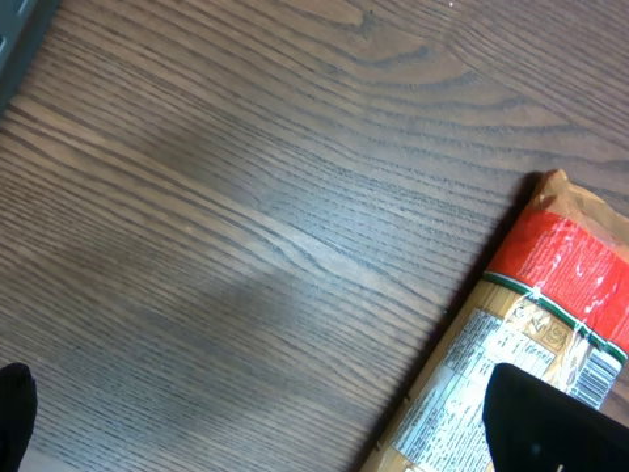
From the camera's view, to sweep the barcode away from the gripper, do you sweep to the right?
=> yes
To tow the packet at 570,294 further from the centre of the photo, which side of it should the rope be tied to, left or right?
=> right
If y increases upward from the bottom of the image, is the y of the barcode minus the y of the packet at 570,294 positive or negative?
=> negative
